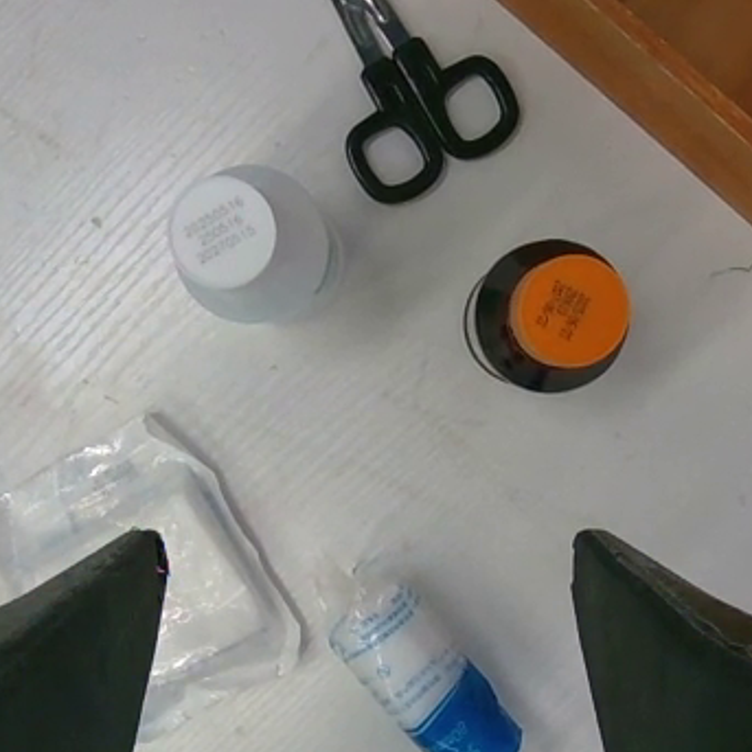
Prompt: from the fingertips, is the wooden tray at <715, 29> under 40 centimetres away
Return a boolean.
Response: true

